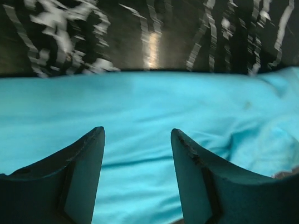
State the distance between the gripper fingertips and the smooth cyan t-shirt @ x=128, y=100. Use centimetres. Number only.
6.0

